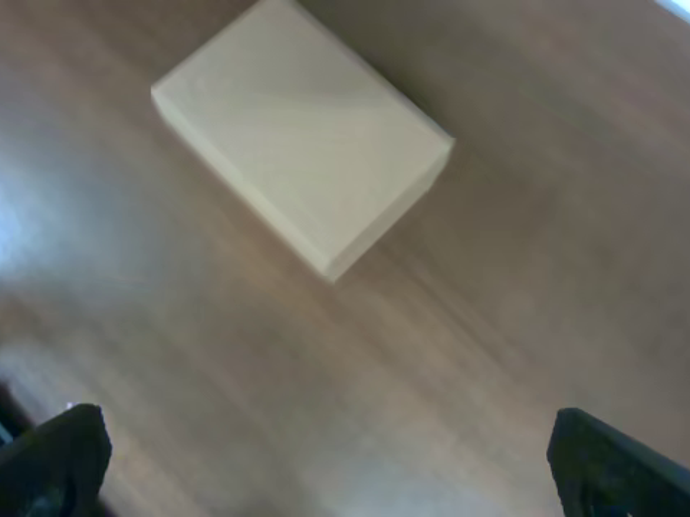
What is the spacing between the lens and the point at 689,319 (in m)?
0.425

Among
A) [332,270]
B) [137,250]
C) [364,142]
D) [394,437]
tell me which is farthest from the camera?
[137,250]

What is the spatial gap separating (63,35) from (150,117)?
145mm

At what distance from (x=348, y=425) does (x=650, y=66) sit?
46.4 cm

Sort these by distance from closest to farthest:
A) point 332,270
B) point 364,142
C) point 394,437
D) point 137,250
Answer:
point 364,142, point 332,270, point 394,437, point 137,250

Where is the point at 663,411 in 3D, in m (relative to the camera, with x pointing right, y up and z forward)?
(0.276, -0.133, 0.410)

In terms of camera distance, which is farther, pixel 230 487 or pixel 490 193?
pixel 490 193

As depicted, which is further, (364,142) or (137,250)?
(137,250)

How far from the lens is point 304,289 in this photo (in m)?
0.434

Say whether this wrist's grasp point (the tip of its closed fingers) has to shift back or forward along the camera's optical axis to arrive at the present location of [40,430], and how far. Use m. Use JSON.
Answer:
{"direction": "back", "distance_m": 0.020}

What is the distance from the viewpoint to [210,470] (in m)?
0.403

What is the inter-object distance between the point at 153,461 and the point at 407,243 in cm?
30.2

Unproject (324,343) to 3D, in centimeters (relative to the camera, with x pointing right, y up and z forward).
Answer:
(-1.9, -7.8, 42.4)

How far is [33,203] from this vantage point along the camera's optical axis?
1.491 feet

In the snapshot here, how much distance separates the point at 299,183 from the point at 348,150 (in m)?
0.045

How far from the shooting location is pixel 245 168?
0.345m

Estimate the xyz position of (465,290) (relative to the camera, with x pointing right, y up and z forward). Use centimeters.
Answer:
(11.0, -3.0, 43.3)

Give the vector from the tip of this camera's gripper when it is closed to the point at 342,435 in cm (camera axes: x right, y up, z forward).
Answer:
(0.1, -12.1, 31.3)

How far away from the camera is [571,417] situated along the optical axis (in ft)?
0.295

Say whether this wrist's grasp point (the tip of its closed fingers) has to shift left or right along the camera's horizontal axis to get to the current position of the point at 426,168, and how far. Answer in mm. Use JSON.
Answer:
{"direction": "right", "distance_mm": 64}

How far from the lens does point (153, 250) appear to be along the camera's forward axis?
443mm

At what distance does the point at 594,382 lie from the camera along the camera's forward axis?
0.415m

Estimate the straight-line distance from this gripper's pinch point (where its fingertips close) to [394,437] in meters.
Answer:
0.339

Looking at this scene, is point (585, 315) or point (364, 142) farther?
point (585, 315)

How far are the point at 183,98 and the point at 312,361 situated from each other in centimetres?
24.6

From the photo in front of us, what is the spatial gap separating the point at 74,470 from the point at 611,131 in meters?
0.519

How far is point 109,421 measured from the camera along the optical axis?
1.351ft
